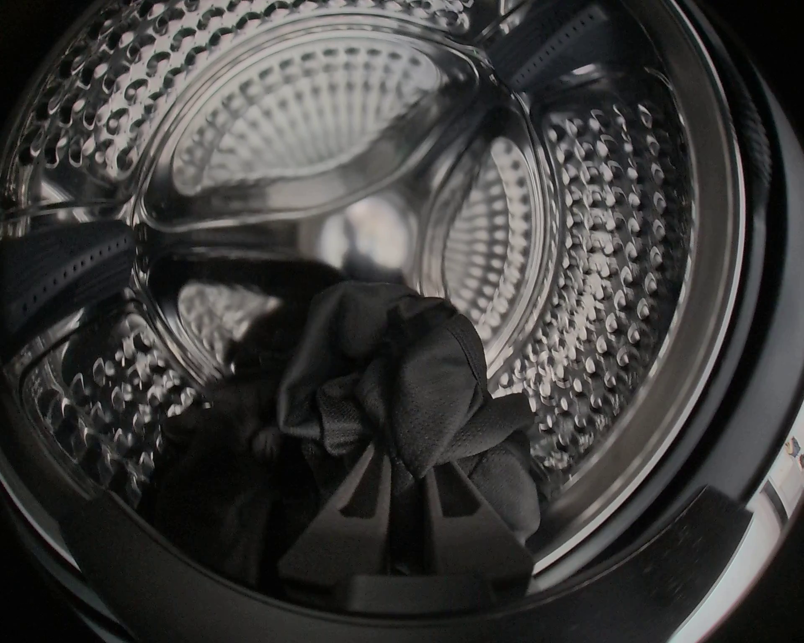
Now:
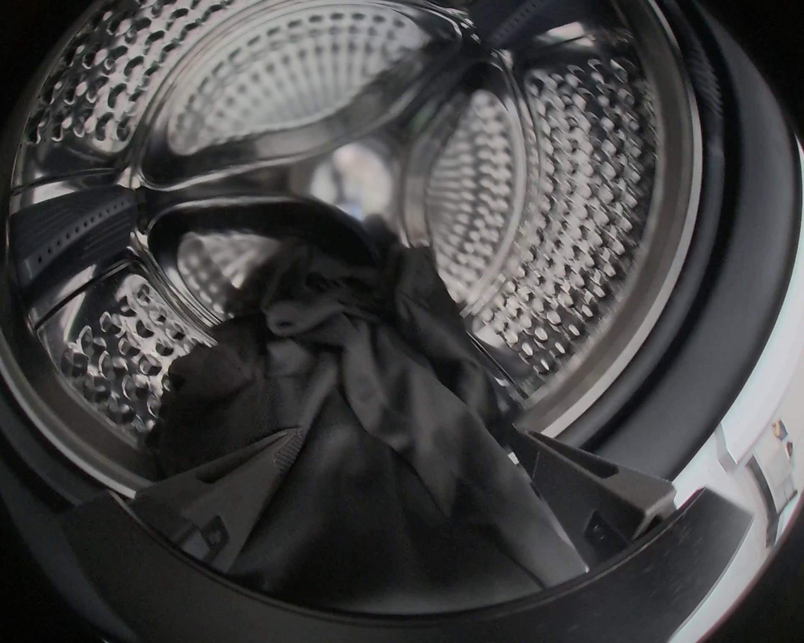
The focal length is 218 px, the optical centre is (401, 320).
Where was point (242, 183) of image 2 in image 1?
[251, 233]
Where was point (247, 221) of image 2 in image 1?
[253, 275]
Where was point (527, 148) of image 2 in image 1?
[545, 200]
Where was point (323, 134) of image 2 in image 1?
[338, 186]
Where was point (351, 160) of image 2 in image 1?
[364, 212]
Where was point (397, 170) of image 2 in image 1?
[413, 224]
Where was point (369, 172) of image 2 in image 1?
[383, 225]
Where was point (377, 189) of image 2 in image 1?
[392, 244]
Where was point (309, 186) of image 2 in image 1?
[319, 239]
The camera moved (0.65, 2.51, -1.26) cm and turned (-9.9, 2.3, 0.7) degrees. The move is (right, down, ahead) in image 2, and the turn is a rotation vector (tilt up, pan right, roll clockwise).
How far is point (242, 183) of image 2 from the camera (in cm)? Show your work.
Same point in image 1: (251, 233)
Lens distortion: too large to triangulate
Depth ≈ 15.3 cm
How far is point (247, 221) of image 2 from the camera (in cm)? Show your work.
Same point in image 1: (253, 275)
Lens distortion: too large to triangulate
Depth ≈ 17.4 cm
